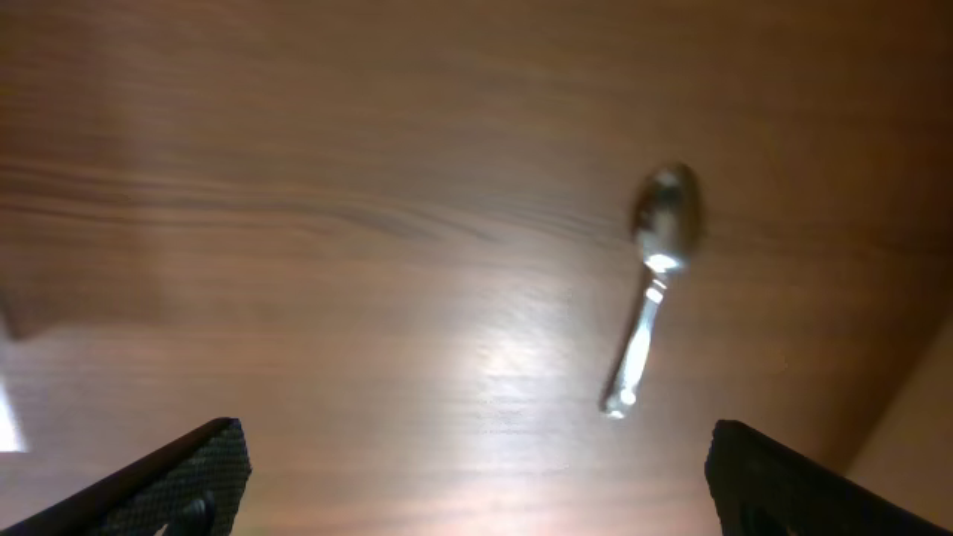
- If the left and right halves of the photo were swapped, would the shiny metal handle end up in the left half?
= yes
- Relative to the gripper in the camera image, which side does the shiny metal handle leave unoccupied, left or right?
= left
